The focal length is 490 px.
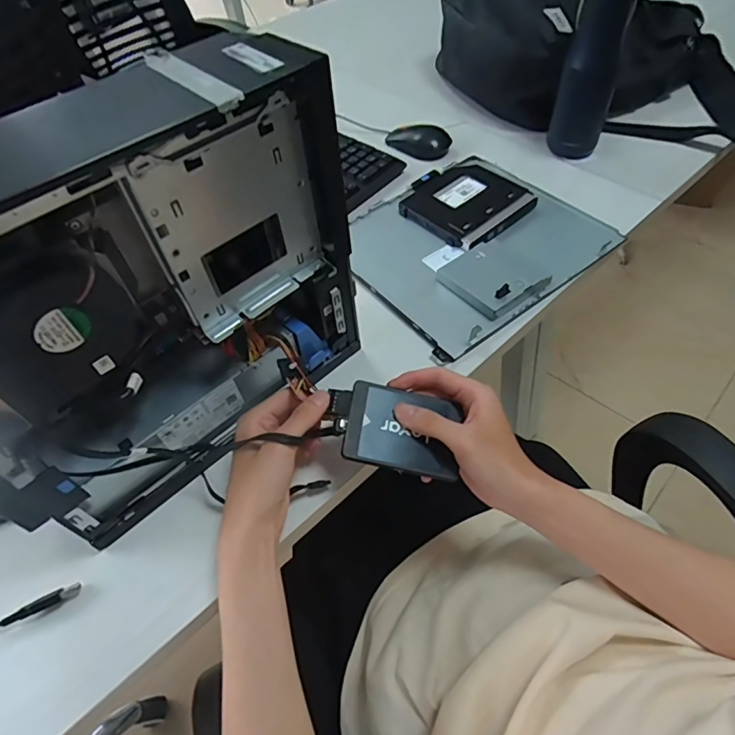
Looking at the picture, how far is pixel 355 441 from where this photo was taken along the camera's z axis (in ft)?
1.320

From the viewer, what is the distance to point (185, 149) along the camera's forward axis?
0.293 m

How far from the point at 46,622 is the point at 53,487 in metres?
0.129

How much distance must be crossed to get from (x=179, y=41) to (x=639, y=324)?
1.842 metres

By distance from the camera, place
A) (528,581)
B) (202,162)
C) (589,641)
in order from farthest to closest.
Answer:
(528,581) → (589,641) → (202,162)

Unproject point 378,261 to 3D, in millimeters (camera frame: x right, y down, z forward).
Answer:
(13, -134, 622)

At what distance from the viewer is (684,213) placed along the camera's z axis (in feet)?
5.516

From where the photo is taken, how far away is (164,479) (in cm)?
44.2

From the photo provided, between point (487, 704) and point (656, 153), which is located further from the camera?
point (656, 153)

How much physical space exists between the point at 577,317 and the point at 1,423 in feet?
4.621

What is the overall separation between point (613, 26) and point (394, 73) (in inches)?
20.42

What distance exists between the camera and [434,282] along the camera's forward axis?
595 millimetres

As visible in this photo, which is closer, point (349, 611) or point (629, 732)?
point (629, 732)

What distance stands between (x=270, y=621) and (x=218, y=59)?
15.39 inches

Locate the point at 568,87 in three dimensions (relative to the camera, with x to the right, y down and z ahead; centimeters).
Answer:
(28.0, -39.0, 68.6)

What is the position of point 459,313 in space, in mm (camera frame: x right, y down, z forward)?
(103, -61, 555)

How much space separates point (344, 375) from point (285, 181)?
8.93 inches

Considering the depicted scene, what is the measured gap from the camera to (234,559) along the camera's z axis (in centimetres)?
35.6

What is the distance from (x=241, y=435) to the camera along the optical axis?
402 millimetres

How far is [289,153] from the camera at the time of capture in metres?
0.360

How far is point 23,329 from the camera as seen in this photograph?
29.5 centimetres

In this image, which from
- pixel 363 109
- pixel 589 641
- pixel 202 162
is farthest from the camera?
pixel 363 109

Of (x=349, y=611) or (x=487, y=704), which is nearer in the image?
(x=487, y=704)
